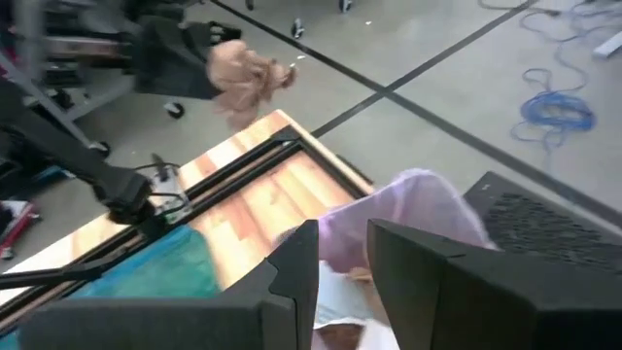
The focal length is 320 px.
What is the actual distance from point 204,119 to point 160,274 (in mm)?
1894

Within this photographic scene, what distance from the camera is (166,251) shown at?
2.073ft

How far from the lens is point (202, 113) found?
2.374m

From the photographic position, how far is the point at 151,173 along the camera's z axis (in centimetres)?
78.5

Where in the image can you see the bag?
[408, 219]

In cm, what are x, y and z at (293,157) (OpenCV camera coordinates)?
(-4.3, -4.4, 73.8)

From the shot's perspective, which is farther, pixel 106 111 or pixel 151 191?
pixel 106 111

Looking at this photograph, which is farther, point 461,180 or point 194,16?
point 194,16

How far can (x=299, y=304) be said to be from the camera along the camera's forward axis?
7.3 centimetres

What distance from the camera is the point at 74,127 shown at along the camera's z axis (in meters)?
2.132

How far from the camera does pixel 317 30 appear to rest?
114.60 inches

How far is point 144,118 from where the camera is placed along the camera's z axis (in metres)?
2.514

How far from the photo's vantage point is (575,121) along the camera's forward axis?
1584mm

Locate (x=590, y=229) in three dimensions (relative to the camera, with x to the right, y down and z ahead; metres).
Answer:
(0.599, 0.114, 0.670)

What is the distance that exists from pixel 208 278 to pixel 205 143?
5.590 feet

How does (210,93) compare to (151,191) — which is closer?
(210,93)

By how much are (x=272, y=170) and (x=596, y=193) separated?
1.426 meters

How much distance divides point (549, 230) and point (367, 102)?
4.961ft
